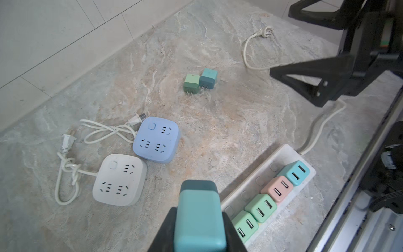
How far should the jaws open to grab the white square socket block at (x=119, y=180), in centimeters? 10.5 cm.
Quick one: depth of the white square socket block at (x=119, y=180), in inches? 11.9 in.
